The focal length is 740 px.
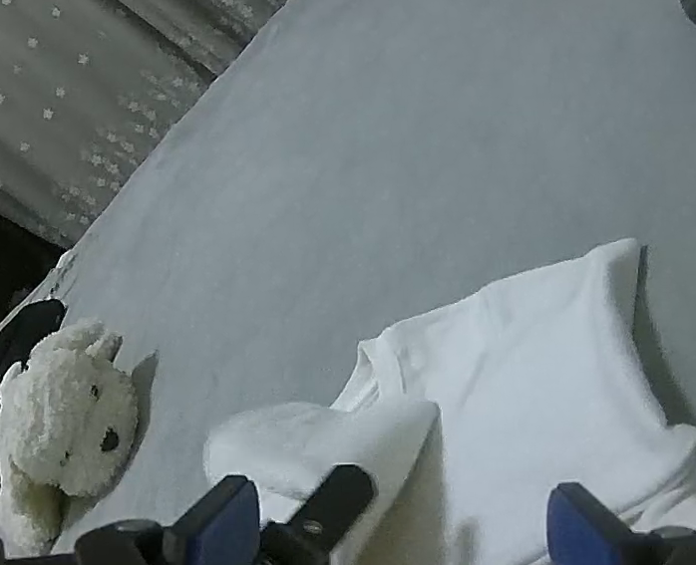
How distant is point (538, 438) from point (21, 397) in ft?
1.659

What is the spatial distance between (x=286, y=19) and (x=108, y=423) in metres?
0.837

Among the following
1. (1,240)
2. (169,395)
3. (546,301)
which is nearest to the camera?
(546,301)

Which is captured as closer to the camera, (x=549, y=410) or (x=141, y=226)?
(x=549, y=410)

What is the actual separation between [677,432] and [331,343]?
0.870 feet

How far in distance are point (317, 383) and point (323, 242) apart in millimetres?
140

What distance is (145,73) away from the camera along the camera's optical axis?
232.6cm

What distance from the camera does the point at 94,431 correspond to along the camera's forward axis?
61.4cm

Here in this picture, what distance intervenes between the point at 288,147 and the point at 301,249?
8.68 inches

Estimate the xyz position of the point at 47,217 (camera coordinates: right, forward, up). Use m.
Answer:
(-1.107, 2.569, 0.244)

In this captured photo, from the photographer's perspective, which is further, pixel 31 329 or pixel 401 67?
pixel 31 329

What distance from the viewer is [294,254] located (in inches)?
22.74

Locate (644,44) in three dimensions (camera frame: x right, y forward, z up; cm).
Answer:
(16.1, 37.1, 13.3)

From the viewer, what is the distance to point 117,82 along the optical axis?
7.638 ft

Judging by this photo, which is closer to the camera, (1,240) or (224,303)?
(224,303)

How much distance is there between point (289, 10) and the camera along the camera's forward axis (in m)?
1.265

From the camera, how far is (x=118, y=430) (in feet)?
2.042

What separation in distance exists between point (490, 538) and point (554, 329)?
0.290 feet

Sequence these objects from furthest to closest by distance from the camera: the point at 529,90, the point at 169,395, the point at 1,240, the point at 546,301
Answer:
the point at 1,240, the point at 169,395, the point at 529,90, the point at 546,301

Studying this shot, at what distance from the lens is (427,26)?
25.87 inches

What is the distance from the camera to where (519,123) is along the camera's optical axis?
0.429m

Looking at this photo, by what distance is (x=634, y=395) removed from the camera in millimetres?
231

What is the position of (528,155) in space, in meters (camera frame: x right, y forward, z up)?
(0.100, 0.400, 0.071)
